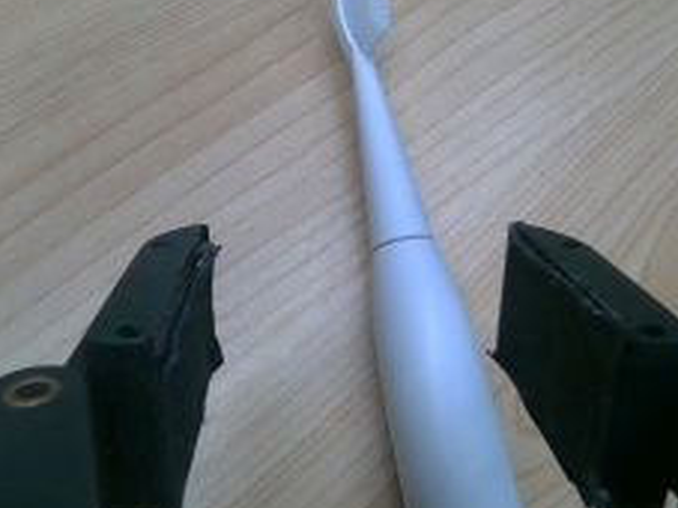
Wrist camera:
Distance of the spot at (637, 386) relative to the white electric toothbrush at (419, 375)? No need to be exact.
About 3 inches.
If you stretched a string from the spot at (347, 186) straight to the spot at (261, 180), how long would it be? No need to be exact.
About 1 inch.
Of the two, the white electric toothbrush at (419, 375) and the spot at (524, 91), which is closest to the camera?
The white electric toothbrush at (419, 375).
